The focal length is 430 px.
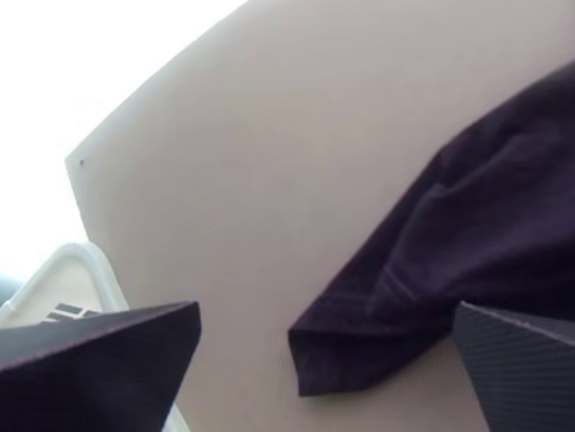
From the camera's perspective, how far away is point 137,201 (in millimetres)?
365

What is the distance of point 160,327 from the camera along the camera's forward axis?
0.087 metres

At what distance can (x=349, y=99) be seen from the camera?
319 mm

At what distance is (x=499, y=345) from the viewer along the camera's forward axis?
0.081m

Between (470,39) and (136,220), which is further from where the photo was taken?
(136,220)

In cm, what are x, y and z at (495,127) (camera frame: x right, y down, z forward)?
(14.3, -6.1, 26.9)

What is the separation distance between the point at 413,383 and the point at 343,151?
0.555 feet

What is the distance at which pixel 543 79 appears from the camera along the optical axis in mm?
264

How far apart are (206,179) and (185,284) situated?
0.085m

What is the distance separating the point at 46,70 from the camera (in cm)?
45.8

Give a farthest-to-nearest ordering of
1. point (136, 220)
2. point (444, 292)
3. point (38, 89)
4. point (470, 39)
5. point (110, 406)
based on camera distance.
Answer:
point (38, 89), point (136, 220), point (470, 39), point (444, 292), point (110, 406)

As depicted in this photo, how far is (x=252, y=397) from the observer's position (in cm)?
28.5

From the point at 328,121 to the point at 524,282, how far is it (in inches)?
7.19

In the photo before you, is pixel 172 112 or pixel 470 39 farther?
pixel 172 112

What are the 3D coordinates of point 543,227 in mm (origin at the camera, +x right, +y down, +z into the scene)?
(148, 8, 219)

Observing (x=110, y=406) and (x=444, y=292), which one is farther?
(x=444, y=292)

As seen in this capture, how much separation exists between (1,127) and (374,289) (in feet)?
1.696

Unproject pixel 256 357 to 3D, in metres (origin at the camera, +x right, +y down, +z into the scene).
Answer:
(-0.023, 0.100, 0.292)

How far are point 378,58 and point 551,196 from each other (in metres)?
0.171

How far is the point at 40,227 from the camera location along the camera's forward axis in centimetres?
67.3

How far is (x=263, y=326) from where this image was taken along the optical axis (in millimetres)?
296

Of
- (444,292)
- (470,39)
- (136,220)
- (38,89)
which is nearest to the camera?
(444,292)

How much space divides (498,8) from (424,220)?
199mm
